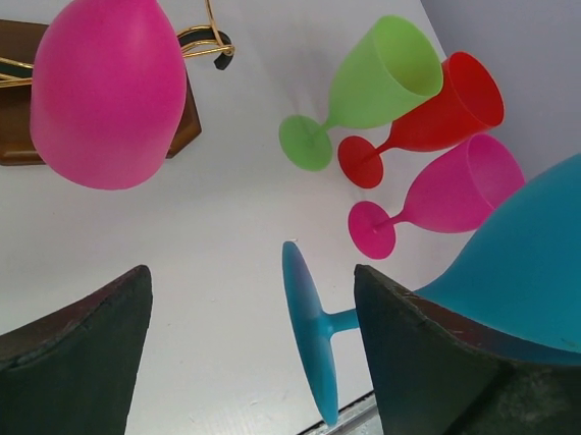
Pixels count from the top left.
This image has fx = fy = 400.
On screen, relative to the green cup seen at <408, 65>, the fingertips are lower.
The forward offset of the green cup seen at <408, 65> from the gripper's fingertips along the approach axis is 28.1 centimetres.
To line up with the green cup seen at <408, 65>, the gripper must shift right.
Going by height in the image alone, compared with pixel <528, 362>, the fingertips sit higher.
